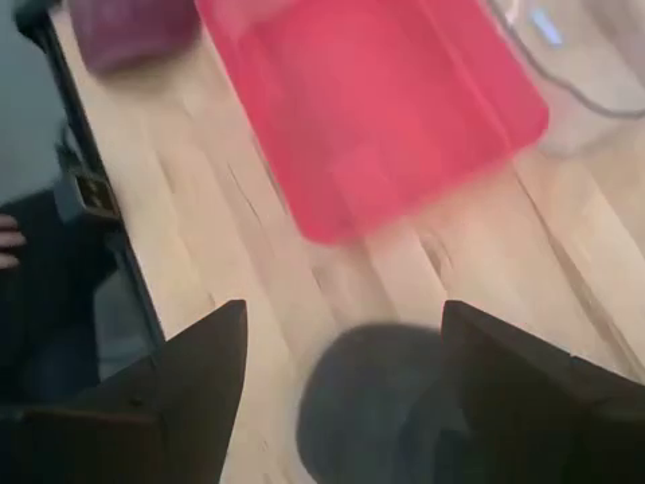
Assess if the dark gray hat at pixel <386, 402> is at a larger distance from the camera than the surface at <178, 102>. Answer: nope
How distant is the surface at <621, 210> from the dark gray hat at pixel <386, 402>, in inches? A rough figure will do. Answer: 9 in
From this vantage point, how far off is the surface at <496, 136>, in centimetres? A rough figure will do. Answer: 37 cm
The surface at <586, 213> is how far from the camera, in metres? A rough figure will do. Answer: 0.35 m
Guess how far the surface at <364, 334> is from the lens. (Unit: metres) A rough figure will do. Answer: 0.35 m
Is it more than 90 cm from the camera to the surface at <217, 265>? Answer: nope
